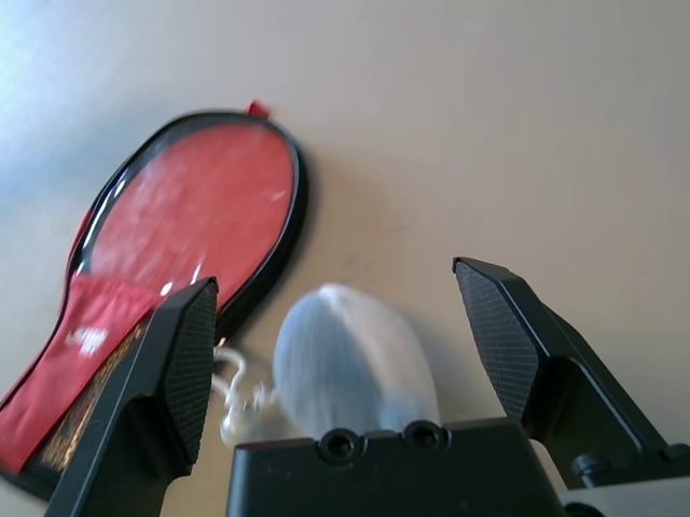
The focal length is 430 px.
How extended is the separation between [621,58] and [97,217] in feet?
1.345

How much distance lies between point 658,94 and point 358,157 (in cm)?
20.3

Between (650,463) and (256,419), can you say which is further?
(256,419)

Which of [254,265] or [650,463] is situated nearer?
[650,463]

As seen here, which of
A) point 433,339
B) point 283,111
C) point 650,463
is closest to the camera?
point 650,463

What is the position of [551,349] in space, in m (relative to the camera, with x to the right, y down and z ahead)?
(0.042, 0.018, 0.083)

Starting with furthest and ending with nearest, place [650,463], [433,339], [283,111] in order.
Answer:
1. [283,111]
2. [433,339]
3. [650,463]

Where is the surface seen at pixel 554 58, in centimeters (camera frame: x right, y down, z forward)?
(15.8, -14.7, 30.8)

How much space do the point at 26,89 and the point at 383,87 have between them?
40.5 cm

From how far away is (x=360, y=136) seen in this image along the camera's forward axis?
0.324 meters

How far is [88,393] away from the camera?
27.5 centimetres

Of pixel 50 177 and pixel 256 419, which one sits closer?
pixel 256 419

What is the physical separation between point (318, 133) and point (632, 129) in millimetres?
216

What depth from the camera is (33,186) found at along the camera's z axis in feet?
1.287

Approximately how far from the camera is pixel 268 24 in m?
0.412

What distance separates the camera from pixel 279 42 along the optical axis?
1.296 feet

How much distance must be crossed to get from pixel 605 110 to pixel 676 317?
5.63 inches

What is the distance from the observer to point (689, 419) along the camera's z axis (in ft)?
0.676

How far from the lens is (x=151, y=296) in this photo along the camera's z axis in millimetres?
290

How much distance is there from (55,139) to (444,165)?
377 millimetres

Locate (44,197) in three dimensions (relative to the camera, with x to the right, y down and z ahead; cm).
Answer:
(-26.7, -5.5, 38.2)

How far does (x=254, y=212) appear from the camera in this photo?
0.995ft

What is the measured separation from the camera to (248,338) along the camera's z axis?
28.2 centimetres
